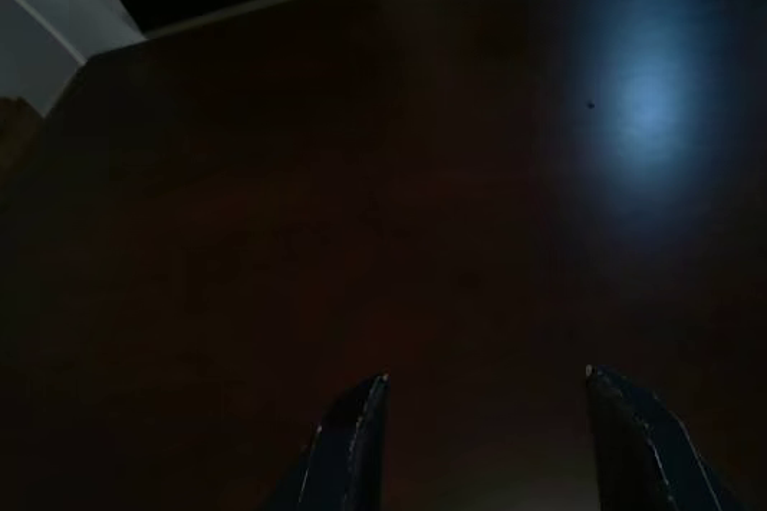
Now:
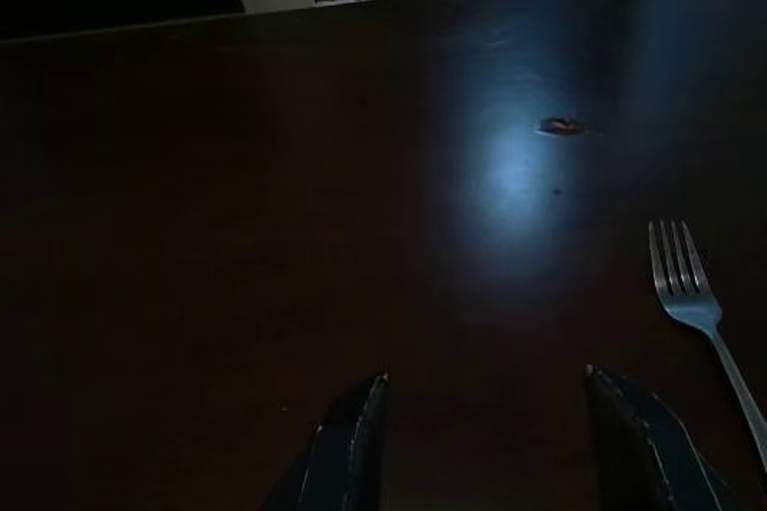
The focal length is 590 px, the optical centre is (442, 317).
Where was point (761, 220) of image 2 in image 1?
out of view
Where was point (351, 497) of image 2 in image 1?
on the gripper
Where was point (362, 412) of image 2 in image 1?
on the gripper
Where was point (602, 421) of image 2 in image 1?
on the gripper
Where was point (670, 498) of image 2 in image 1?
on the gripper
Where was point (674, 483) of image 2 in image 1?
on the gripper
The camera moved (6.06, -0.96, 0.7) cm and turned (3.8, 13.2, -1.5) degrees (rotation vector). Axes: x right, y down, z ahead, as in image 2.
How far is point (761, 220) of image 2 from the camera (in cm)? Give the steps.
Same point in image 1: out of view, so can't triangulate
Depth by eye ≈ 26.7 cm
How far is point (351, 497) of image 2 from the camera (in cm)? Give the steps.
Same point in image 1: it moves with the camera, so can't triangulate
Depth by eye ≈ 7.5 cm
